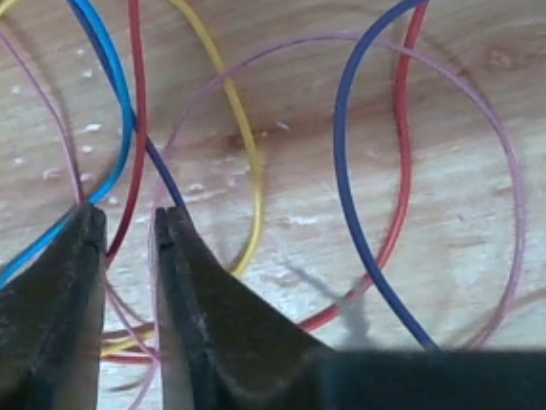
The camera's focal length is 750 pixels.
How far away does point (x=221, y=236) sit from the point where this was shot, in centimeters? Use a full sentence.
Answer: Point (x=221, y=236) is at a depth of 17.1 cm.
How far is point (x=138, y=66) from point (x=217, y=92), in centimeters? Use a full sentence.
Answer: Point (x=138, y=66) and point (x=217, y=92) sit about 1.8 cm from each other.
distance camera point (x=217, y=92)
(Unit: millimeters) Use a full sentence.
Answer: The range from the camera to point (x=217, y=92) is 156 mm.
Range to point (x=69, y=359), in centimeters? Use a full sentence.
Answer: In this image, the depth of point (x=69, y=359) is roughly 7.7 cm.
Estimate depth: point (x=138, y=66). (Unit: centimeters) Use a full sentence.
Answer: The distance from the camera to point (x=138, y=66) is 15.4 cm.
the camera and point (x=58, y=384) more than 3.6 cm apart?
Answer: Yes
